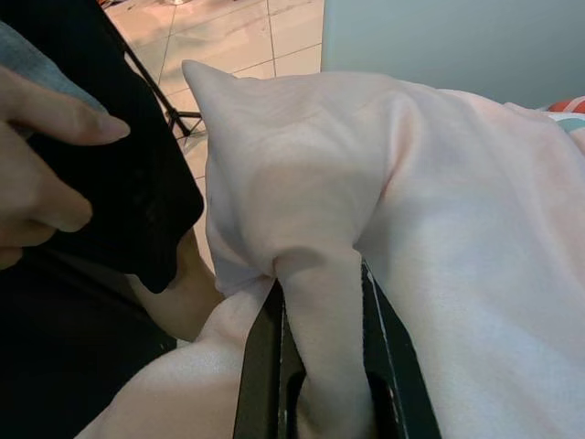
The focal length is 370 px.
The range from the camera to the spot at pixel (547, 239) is 120 millimeters.
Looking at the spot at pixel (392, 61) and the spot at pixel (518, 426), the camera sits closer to the spot at pixel (518, 426).
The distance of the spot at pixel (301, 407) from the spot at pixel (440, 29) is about 340 millimeters.
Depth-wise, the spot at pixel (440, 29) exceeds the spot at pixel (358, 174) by 220 millimeters.
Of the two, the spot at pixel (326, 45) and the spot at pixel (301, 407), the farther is the spot at pixel (326, 45).
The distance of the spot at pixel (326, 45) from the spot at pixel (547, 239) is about 267 millimeters.
